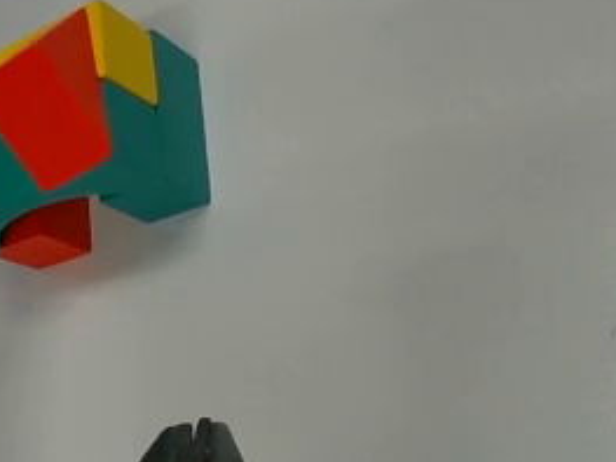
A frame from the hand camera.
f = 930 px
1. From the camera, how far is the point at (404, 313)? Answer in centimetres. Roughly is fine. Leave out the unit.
25
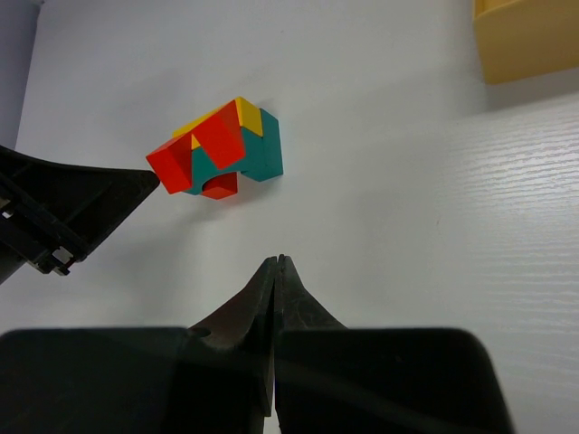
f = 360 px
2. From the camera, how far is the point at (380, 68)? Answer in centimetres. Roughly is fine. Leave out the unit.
26
